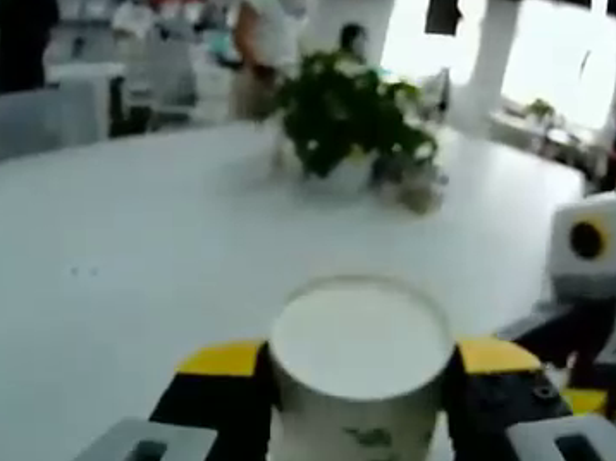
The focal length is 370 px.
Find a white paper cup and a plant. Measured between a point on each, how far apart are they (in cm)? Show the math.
White paper cup: at (358, 343), depth ≈ 9.6 cm
Plant: at (339, 110), depth ≈ 70.1 cm
Difference across the image ≈ 19.1 cm
Depth difference = 70.1 - 9.6 = 60.5 cm
Straight-line distance = √(difference across the image² + depth difference²) = √(19.1² + 60.5²) = 63.4 cm
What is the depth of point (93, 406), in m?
0.250
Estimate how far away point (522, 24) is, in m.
4.578
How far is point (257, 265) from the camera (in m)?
0.551
